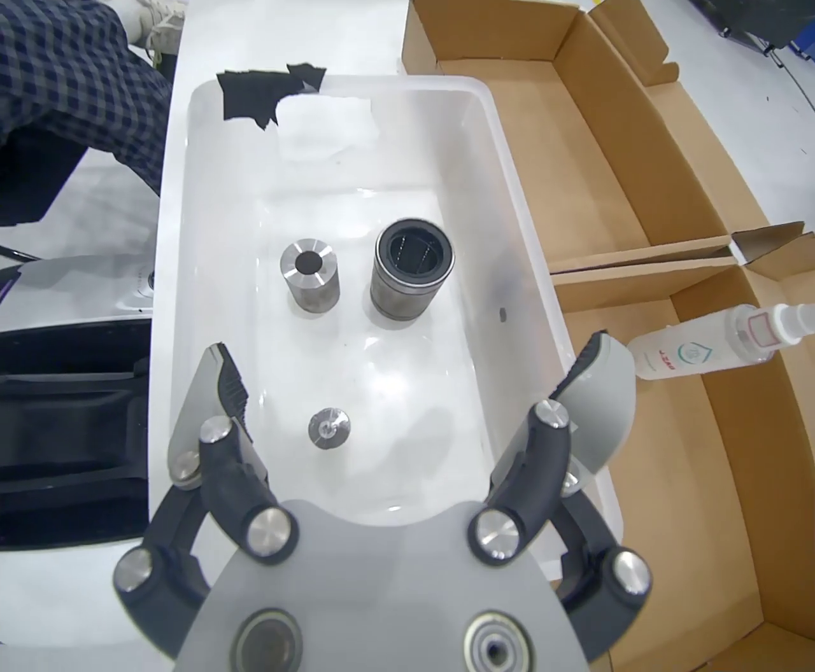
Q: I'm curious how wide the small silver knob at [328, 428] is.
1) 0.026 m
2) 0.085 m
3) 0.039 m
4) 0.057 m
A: 1
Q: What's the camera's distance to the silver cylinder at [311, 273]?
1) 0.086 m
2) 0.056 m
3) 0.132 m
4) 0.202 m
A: 4
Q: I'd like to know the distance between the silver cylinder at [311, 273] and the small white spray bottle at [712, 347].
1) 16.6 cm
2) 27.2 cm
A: 2
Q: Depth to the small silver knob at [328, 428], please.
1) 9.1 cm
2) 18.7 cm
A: 2
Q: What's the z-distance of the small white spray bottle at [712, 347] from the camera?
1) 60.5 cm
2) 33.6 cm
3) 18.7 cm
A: 3
